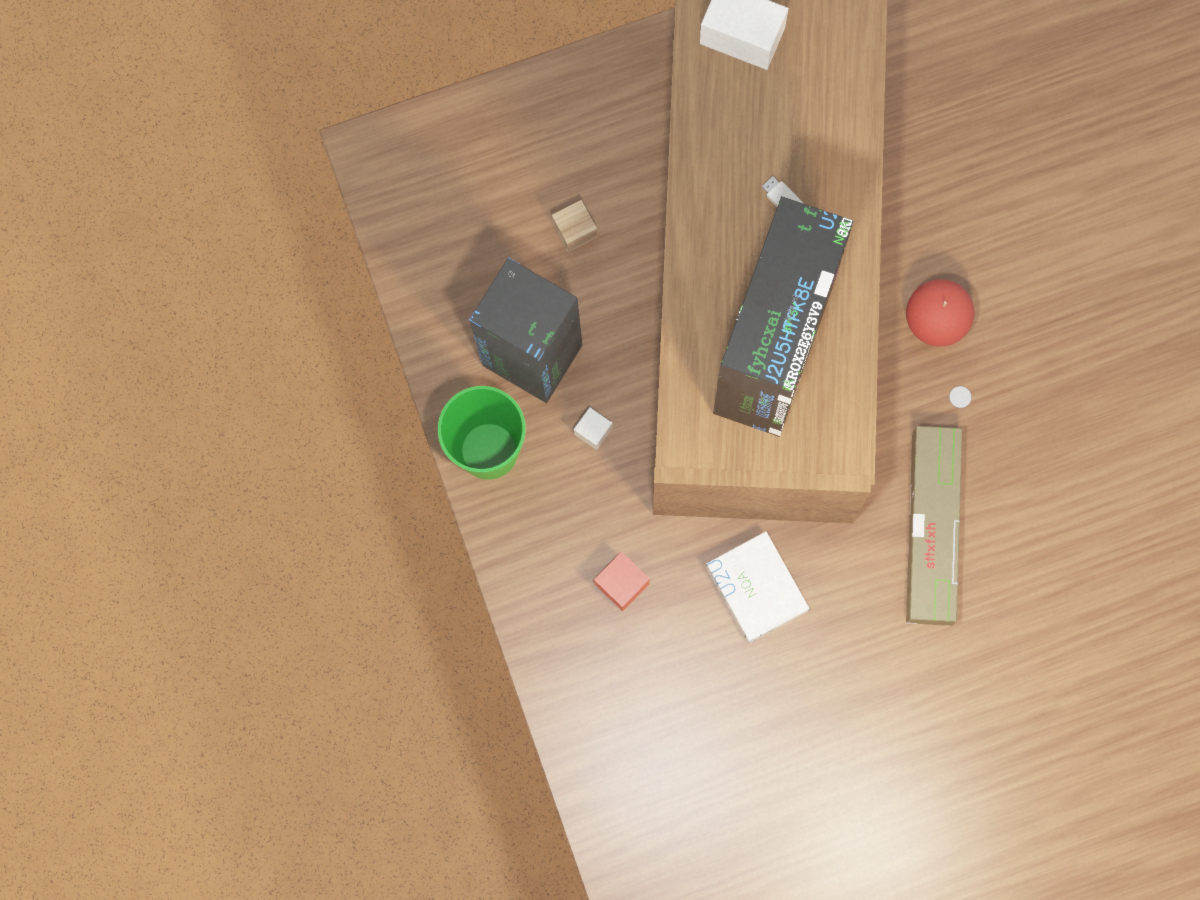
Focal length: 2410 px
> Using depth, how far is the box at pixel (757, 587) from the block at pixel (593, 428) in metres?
0.22
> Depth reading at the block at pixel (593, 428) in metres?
2.35
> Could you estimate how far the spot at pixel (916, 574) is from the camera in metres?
2.31
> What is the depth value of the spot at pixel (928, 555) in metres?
2.32
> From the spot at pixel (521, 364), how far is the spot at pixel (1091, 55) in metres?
0.68
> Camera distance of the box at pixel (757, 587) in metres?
2.32
